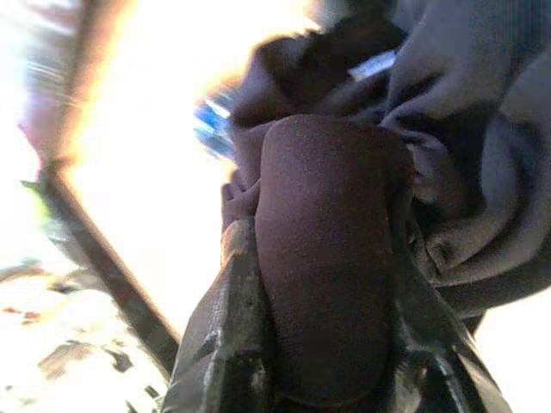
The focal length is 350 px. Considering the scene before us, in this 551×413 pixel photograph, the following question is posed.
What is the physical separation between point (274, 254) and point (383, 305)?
0.070 ft

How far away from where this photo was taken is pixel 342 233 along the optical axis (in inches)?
2.44

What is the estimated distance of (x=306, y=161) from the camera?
0.067 m

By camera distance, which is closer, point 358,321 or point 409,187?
point 358,321

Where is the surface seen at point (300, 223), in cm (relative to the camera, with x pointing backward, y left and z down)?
(-6.4, -0.4, 0.3)

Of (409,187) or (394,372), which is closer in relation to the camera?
(394,372)

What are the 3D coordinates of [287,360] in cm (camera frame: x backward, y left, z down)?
(-6.1, -0.2, 2.7)

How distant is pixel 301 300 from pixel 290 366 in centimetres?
1.2

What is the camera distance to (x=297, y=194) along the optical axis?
6.6 cm

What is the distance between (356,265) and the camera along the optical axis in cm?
6.1

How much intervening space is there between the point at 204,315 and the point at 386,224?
3.8cm

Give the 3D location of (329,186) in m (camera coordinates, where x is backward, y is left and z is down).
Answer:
(-0.065, -0.009, -0.004)

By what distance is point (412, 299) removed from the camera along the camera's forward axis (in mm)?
61

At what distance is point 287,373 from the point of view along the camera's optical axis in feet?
0.200

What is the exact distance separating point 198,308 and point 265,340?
1.5 centimetres

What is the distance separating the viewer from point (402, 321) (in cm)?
6.0

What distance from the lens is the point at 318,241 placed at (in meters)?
0.062

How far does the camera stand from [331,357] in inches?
2.30

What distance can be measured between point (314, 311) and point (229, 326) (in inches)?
0.58

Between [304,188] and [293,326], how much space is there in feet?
0.081
